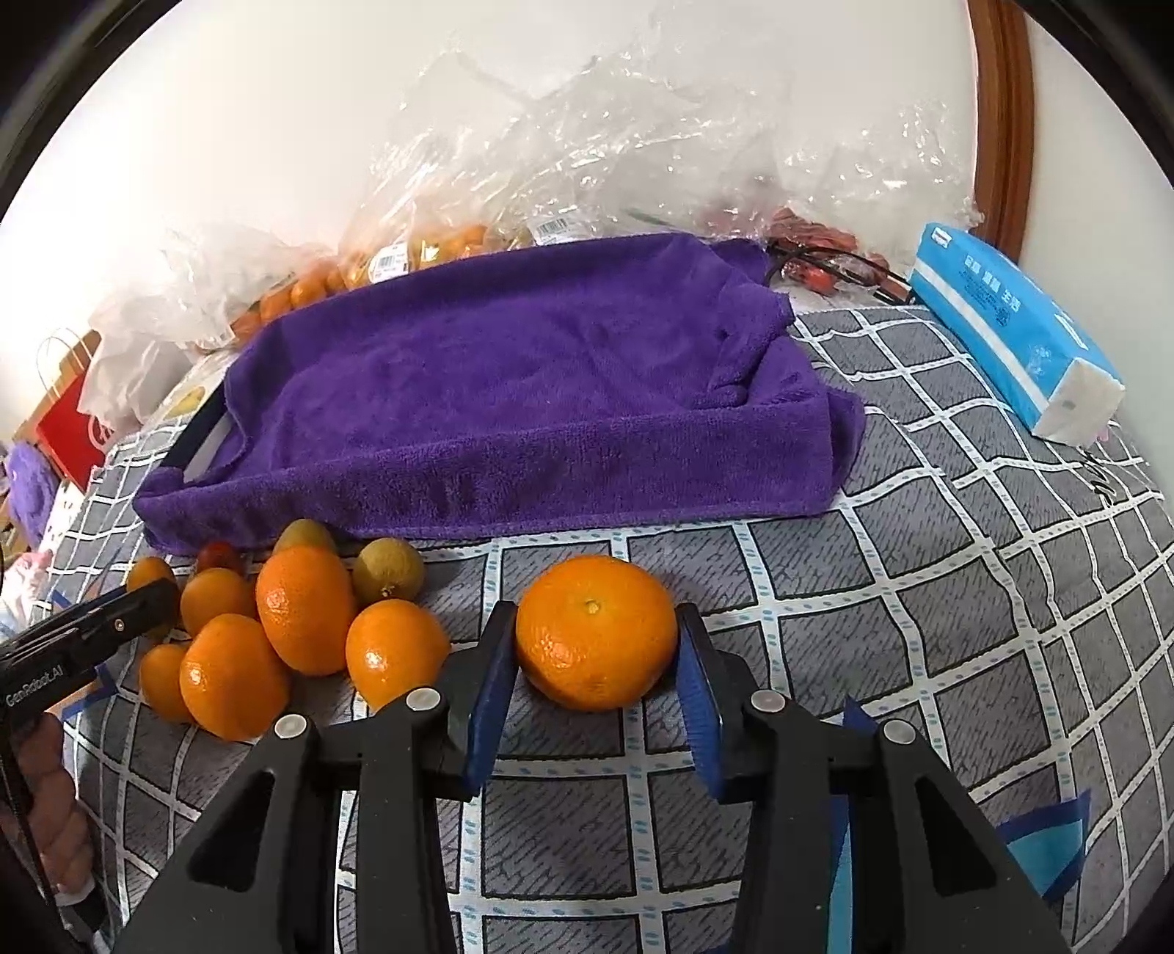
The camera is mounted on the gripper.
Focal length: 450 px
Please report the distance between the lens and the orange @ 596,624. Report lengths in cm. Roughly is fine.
10 cm
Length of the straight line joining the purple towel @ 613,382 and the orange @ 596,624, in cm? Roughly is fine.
13 cm
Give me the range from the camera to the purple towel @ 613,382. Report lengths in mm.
198 mm
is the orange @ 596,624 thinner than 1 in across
No
